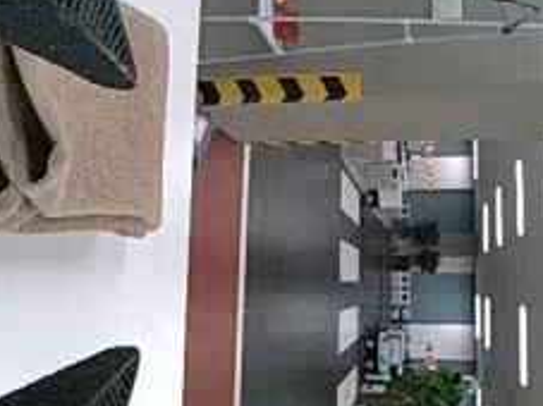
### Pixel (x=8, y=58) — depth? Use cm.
33.4 cm

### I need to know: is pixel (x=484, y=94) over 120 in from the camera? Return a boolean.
False

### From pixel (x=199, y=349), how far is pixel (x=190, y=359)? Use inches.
3.5 in

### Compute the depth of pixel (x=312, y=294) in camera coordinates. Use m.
4.962 m

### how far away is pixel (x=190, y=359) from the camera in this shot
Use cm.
259.2 cm

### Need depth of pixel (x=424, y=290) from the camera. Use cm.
1080.6 cm

